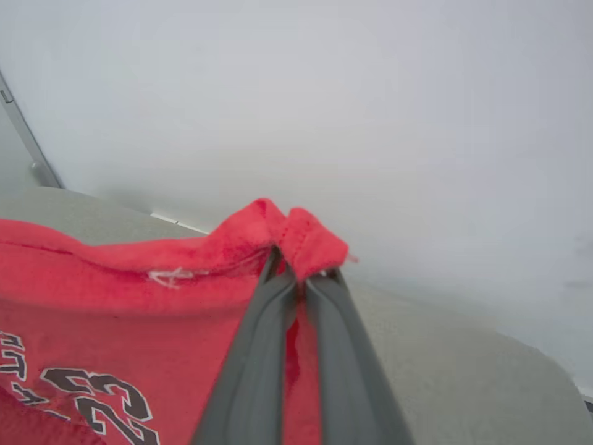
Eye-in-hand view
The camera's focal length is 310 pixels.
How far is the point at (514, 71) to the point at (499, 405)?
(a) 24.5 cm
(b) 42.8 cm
(b) 42.8 cm
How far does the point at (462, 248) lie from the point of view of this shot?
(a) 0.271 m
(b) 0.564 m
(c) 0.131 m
(b) 0.564 m
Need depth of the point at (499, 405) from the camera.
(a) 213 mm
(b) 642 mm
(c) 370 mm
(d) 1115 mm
(c) 370 mm
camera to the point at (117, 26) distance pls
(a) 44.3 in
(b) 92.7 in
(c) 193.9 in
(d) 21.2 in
(d) 21.2 in
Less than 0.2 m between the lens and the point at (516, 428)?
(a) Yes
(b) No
(b) No
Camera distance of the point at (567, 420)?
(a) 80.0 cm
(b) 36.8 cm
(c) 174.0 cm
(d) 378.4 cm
(b) 36.8 cm
